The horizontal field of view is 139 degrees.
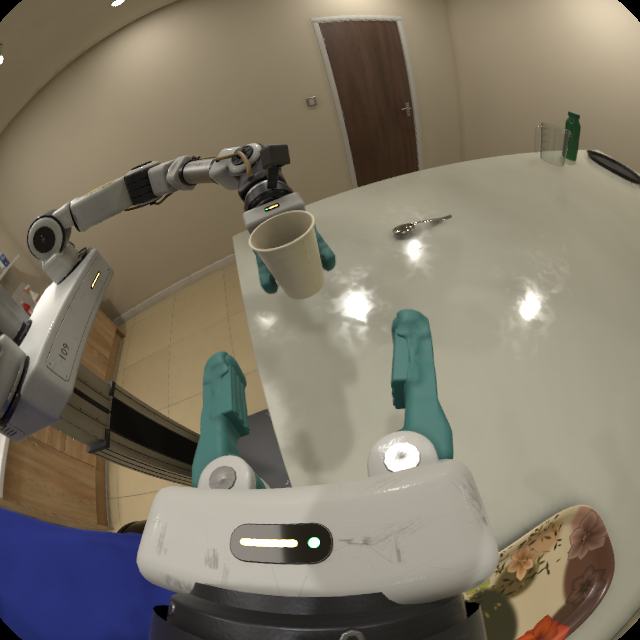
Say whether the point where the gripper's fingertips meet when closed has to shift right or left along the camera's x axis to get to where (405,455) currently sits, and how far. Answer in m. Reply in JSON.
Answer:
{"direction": "right", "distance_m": 0.024}

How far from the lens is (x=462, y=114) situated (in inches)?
79.95

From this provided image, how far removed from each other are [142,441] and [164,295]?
2250mm

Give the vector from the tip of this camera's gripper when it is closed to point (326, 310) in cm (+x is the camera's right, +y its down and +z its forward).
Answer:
(1.2, -2.7, 24.0)

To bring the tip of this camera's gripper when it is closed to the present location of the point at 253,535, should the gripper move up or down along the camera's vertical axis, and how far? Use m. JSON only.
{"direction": "down", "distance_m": 0.025}

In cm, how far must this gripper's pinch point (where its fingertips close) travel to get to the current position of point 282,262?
13.5

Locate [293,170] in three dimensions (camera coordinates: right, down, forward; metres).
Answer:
(-0.240, -1.354, 2.119)

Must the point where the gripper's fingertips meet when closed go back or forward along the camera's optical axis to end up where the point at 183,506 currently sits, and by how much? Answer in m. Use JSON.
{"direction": "back", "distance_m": 0.080}

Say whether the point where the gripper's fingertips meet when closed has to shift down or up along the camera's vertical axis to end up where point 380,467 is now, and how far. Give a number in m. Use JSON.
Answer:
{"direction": "down", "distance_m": 0.022}

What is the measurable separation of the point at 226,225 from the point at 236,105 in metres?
1.118

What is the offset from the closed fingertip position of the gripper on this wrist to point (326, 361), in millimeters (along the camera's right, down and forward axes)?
(11, 35, 188)

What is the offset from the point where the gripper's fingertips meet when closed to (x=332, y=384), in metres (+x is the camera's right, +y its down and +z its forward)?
(0.017, 0.058, 0.167)

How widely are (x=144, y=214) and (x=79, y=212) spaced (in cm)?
197.1

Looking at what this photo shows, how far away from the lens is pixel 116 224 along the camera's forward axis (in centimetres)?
179.3

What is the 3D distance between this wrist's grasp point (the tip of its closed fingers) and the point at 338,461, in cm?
16.7

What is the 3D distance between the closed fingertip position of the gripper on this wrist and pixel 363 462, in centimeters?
16.7

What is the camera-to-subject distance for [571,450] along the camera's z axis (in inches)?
6.26

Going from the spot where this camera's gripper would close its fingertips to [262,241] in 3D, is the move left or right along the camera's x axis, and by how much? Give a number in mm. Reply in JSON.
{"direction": "left", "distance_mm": 58}

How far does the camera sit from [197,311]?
2.202 m

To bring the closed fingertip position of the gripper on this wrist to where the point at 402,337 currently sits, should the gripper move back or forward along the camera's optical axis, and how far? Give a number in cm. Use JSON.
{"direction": "back", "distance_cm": 2.3}
